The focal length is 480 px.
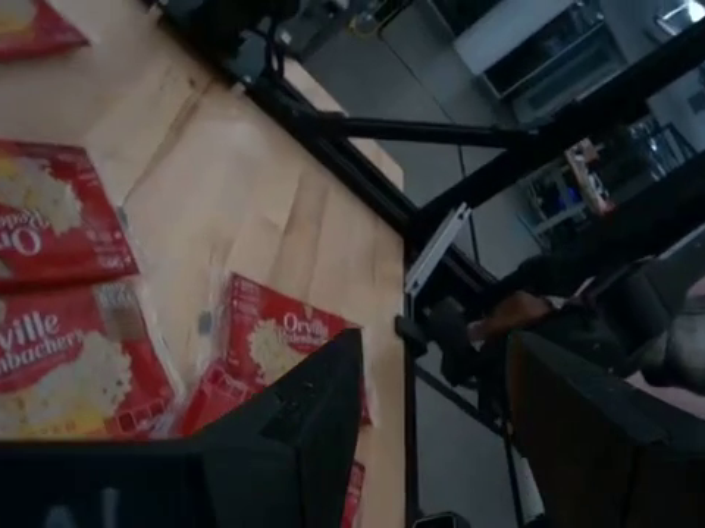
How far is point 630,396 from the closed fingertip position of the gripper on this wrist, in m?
0.05

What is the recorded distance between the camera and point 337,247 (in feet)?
1.84

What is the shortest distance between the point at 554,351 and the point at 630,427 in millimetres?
30

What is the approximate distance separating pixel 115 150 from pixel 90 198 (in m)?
0.07

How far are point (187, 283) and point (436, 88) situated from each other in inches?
170.03

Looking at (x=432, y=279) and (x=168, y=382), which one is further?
(x=432, y=279)

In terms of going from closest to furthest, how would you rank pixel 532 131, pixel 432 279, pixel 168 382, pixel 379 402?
pixel 168 382, pixel 379 402, pixel 532 131, pixel 432 279

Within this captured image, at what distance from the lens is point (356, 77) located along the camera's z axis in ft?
10.41

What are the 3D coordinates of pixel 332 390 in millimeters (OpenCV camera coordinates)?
(-3, 20, 74)

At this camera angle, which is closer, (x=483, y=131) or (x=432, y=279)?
(x=483, y=131)

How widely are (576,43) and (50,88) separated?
5214 millimetres

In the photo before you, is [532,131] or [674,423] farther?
[532,131]

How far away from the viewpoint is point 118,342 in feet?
1.00

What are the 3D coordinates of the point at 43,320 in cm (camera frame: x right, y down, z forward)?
(-17.1, 3.2, 27.9)

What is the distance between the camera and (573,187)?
4.51m

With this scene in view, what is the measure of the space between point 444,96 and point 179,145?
4.24 meters

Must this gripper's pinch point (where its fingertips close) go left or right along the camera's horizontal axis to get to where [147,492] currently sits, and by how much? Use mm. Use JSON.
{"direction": "left", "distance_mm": 35}

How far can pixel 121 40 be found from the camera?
0.46m

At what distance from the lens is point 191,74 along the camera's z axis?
1.693 feet

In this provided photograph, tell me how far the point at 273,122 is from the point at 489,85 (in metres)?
5.05

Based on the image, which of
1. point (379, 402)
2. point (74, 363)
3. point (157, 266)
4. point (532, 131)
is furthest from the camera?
point (532, 131)

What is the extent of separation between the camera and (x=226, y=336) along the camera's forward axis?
0.37 meters

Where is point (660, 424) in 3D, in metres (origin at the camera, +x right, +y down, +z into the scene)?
(0.041, 0.021, 0.059)

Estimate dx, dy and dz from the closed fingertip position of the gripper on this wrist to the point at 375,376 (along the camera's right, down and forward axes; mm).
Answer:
(5, 96, 385)

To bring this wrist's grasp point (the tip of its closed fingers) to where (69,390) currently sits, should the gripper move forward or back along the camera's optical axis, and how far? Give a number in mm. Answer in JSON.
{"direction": "forward", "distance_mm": 166}

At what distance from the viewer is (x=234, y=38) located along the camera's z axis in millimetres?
542

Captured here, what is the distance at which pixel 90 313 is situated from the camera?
0.30m
